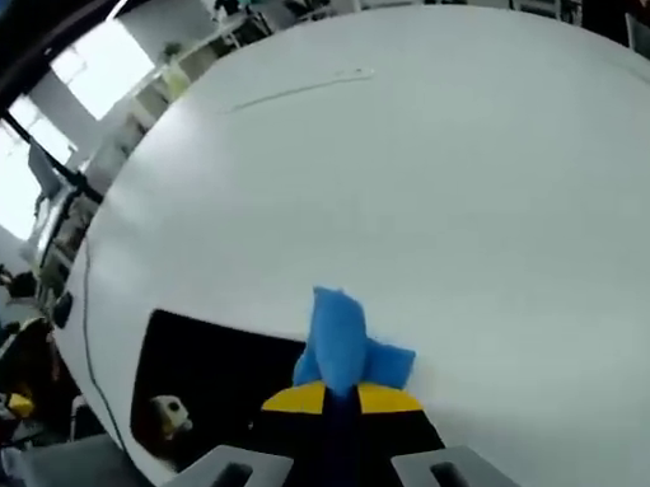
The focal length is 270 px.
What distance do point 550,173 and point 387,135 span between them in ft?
0.556

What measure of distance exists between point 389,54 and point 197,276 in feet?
1.500

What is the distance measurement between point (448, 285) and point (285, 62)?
586mm

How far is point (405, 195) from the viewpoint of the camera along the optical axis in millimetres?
215

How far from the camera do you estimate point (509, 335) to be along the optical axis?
5.30 inches

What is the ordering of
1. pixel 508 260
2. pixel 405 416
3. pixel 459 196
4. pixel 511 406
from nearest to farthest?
pixel 405 416
pixel 511 406
pixel 508 260
pixel 459 196

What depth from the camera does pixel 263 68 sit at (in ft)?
1.789

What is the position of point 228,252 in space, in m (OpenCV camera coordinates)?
(-0.095, 0.008, 0.253)

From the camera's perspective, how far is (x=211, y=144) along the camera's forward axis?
400 millimetres

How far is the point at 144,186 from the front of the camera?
45.0cm

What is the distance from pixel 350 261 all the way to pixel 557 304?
0.160 meters

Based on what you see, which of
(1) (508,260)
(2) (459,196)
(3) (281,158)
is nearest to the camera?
(1) (508,260)

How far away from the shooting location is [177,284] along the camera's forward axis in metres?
0.261

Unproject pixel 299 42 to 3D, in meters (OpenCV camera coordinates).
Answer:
(-0.071, -0.559, 0.588)

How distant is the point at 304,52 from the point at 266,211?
48.5cm

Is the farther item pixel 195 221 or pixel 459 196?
pixel 195 221

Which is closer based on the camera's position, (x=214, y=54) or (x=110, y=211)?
(x=110, y=211)

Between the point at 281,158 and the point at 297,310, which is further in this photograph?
the point at 281,158

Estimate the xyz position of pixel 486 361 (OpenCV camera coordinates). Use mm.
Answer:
(100, 72, 133)

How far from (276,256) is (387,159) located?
0.447 ft

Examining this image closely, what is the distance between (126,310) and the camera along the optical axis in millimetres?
281

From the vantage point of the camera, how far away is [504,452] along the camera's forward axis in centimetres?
9.7

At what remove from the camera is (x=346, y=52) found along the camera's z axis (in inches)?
17.04
